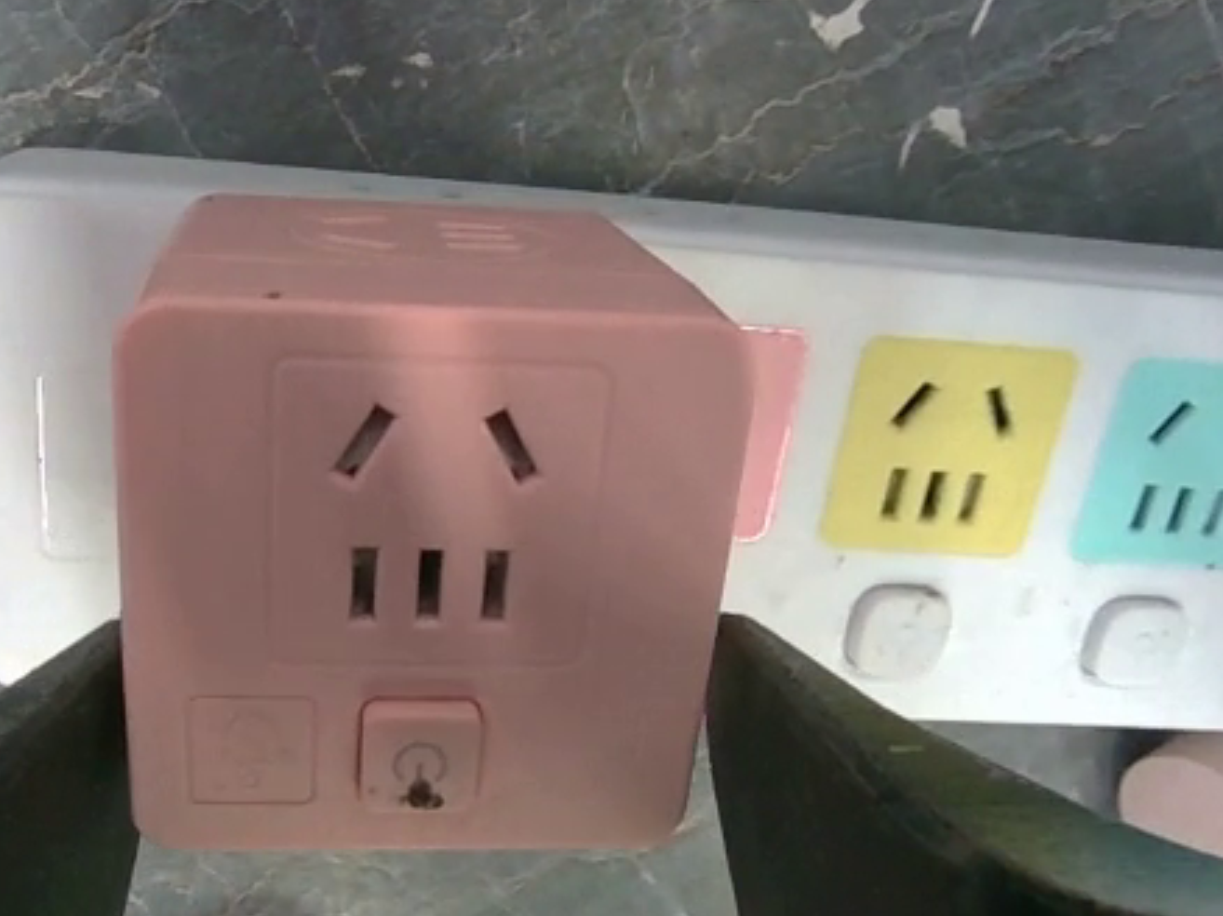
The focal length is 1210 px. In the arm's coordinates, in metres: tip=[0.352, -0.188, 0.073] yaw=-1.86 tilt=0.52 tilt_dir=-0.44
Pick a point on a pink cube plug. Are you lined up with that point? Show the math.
Pink cube plug: pixel (409, 520)
Where the gripper would land: (427, 646)
Gap right in the image: about -0.004 m
Gap up in the image: about 0.028 m
Image right, in the arm's axes = (cos(yaw), sin(yaw)) = (cos(-1.86), sin(-1.86)) = (-0.285, -0.958)
Image up, in the arm's axes = (-sin(yaw), cos(yaw)) = (0.958, -0.285)
Move = gap right * image right + gap up * image up = -0.004 * (-0.285, -0.958) + 0.028 * (0.958, -0.285) = (0.028, -0.004) m
New position = tip + move = (0.352, -0.188) + (0.028, -0.004) = (0.380, -0.192) m
Length of the move = sqrt(0.028^2 + (-0.004)^2) = 0.028 m
Lined up (within 0.02 m)? 0.028 >= 0.02, so no
